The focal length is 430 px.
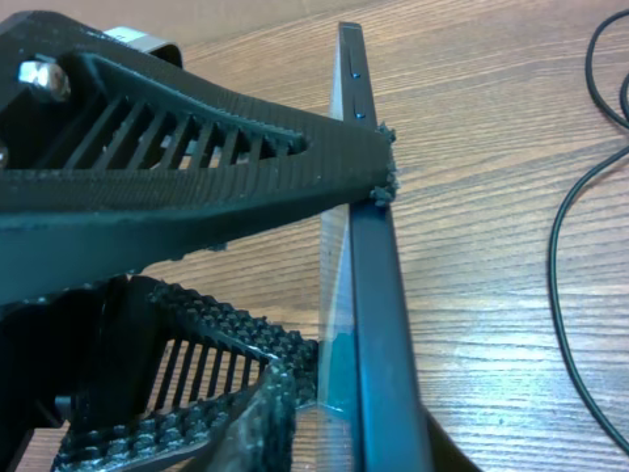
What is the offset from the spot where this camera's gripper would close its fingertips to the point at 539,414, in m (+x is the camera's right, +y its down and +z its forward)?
(0.128, 0.072, 0.148)

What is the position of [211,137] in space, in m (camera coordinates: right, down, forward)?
(-0.018, -0.018, 0.077)

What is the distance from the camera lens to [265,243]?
36.9cm

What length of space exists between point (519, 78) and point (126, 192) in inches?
15.77

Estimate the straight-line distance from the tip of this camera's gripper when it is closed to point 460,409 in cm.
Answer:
19.8

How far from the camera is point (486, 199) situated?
0.322 metres

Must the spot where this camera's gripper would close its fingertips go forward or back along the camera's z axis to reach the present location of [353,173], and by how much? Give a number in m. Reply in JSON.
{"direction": "back", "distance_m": 0.027}

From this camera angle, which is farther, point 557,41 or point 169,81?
point 557,41

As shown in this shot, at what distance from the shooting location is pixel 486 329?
0.276 meters

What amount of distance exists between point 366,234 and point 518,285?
0.254 metres

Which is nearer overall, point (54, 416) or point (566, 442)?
point (54, 416)

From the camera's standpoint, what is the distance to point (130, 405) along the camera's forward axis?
0.124 meters

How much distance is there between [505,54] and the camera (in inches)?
15.32

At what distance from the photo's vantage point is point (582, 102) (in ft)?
1.103

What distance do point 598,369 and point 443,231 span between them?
13.4cm

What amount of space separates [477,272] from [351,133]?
251 millimetres

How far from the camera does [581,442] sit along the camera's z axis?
22.9cm

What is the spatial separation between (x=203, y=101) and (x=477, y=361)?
0.825ft

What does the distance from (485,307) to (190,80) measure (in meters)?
0.258

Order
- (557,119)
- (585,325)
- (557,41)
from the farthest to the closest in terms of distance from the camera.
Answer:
(557,41) → (557,119) → (585,325)

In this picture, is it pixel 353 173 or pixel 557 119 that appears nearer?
pixel 353 173

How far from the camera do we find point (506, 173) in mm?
327

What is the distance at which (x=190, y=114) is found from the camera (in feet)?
0.260

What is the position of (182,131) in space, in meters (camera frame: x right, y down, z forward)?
(-0.023, -0.019, 0.077)

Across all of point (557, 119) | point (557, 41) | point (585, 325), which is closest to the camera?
point (585, 325)

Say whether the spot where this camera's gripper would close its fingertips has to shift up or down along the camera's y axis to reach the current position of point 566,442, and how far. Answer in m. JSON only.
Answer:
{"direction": "down", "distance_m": 0.083}

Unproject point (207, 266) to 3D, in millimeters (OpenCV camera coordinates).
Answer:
(-92, 27, 377)
